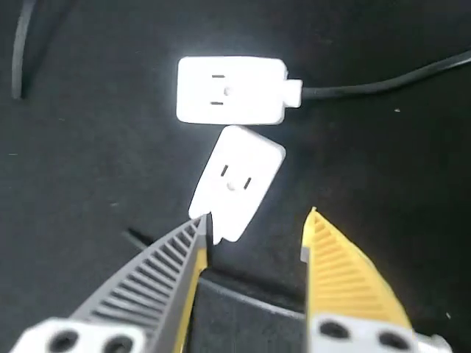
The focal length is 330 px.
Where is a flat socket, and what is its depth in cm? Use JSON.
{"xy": [232, 90], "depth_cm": 15.4}
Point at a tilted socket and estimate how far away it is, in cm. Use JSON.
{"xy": [237, 180], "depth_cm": 15.3}
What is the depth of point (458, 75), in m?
0.15
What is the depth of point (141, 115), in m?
0.19
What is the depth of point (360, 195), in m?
0.16
